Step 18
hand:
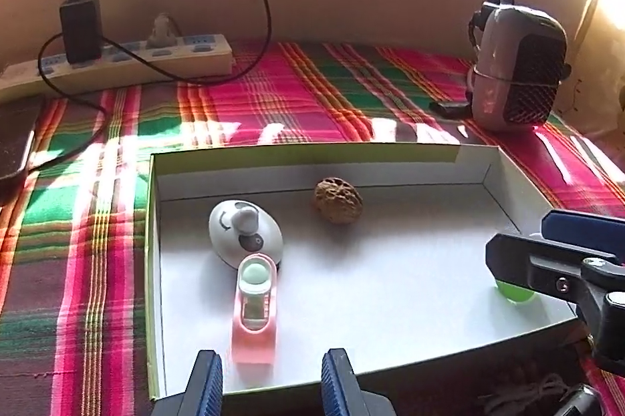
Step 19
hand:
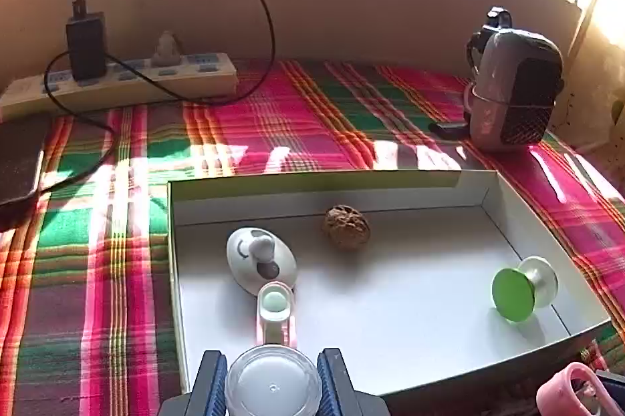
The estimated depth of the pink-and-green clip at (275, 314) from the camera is 0.185 m.
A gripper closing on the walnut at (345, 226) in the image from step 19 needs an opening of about 0.030 m.
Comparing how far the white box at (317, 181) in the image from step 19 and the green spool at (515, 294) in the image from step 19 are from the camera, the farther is the white box.
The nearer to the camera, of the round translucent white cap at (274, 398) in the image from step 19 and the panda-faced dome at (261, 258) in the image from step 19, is the round translucent white cap.
